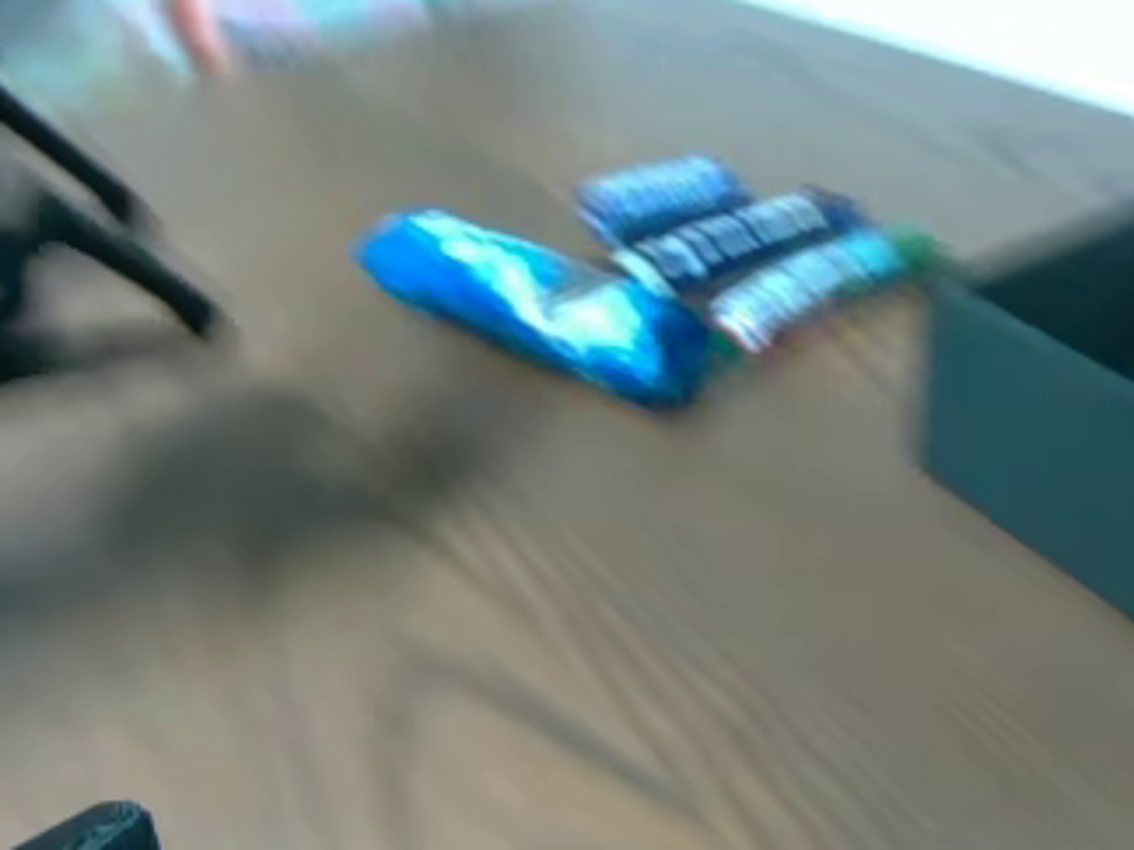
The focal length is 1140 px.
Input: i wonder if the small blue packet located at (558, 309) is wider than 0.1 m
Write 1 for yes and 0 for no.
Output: 0
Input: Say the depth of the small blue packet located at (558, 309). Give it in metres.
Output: roughly 0.454 m
